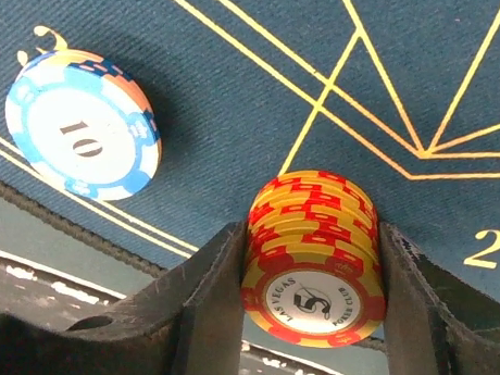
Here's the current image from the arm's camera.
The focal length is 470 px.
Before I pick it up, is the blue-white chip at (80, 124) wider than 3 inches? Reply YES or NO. NO.
